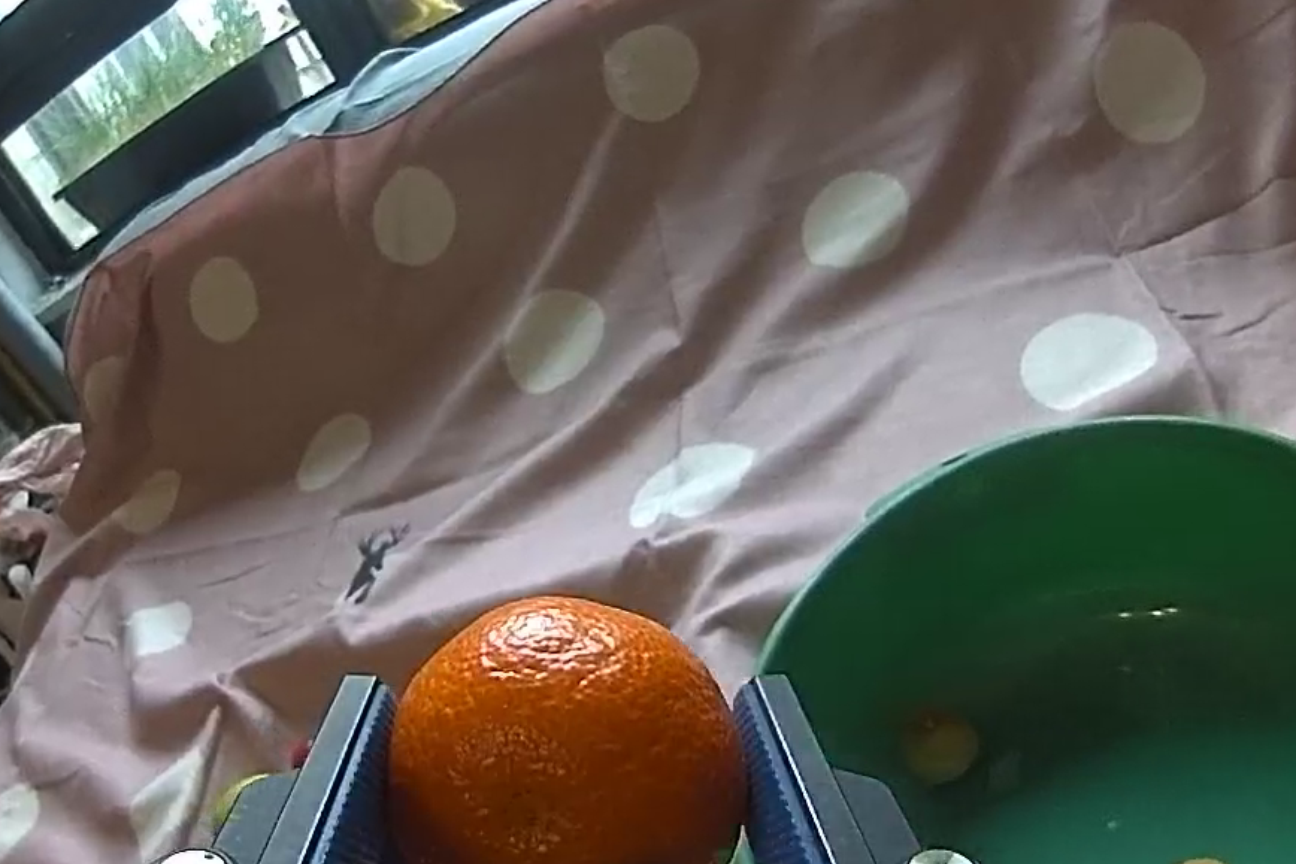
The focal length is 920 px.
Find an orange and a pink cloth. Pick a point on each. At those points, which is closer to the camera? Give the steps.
Orange: pixel (562, 742), depth ~ 9.6 cm
Pink cloth: pixel (935, 163), depth ~ 48.8 cm
Depths: 9.6 < 48.8
Answer: orange
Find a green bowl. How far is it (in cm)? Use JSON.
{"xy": [1192, 640], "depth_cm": 25.0}
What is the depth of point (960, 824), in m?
0.259
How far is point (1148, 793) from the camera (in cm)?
23.2
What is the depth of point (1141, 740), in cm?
24.5
